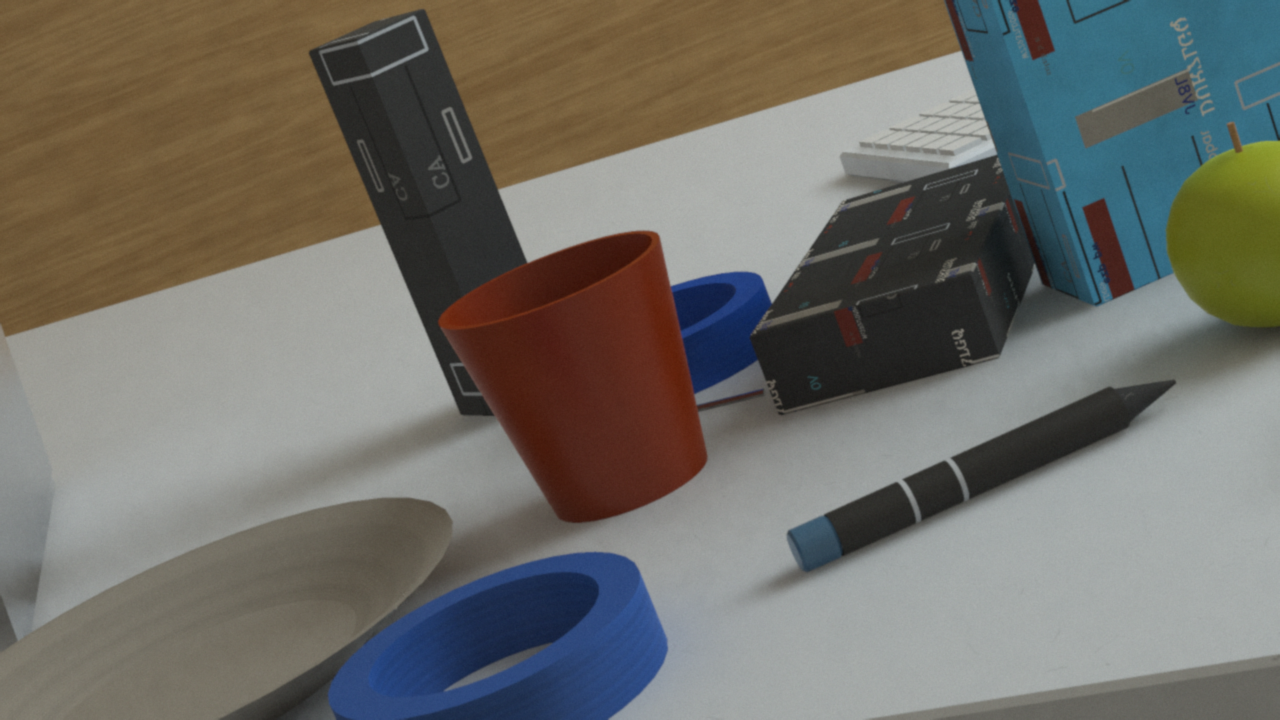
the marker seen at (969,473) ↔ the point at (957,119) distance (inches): 19.5
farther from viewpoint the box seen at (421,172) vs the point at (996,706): box seen at (421,172)
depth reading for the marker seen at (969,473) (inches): 28.2
